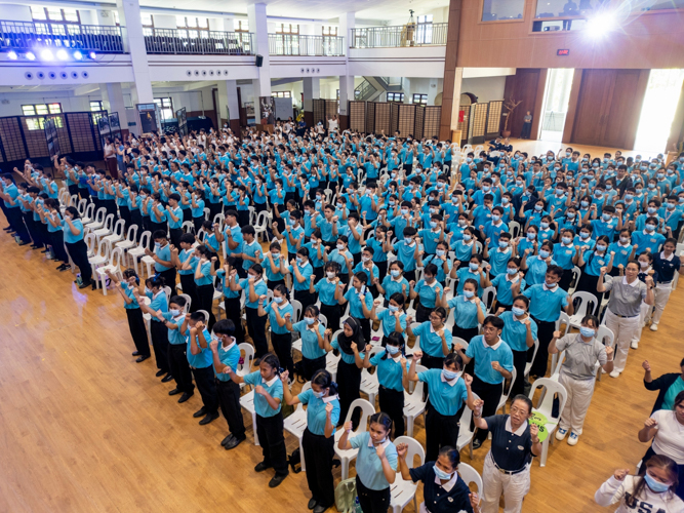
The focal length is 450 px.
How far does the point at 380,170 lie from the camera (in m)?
14.4

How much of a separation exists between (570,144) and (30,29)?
79.4 ft

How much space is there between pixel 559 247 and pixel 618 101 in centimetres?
1814

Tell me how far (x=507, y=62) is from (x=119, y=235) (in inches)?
558

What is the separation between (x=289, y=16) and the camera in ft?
82.3

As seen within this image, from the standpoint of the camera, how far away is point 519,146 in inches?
855

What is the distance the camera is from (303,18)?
85.1 ft

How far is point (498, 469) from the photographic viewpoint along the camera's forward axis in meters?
3.59

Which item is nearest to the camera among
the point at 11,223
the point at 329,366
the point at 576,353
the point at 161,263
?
the point at 576,353

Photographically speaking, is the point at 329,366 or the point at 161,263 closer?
the point at 329,366

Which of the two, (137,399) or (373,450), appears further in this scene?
(137,399)

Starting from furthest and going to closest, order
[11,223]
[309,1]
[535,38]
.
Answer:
[309,1], [535,38], [11,223]

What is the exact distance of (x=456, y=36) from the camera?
17.4m

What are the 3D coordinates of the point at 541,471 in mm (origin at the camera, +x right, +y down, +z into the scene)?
(2043, 2195, 4551)

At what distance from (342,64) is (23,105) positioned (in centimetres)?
1476

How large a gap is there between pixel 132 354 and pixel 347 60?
20306 mm

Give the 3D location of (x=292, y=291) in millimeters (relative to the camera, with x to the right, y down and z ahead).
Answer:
(-772, 555, 6988)

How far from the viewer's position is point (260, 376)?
4090mm

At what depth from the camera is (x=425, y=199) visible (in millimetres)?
9727

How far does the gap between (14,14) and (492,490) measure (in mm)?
22579

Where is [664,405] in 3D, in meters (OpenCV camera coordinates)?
(2.88, 1.34, 3.99)

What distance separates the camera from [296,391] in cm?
584

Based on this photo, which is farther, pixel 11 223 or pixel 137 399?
pixel 11 223
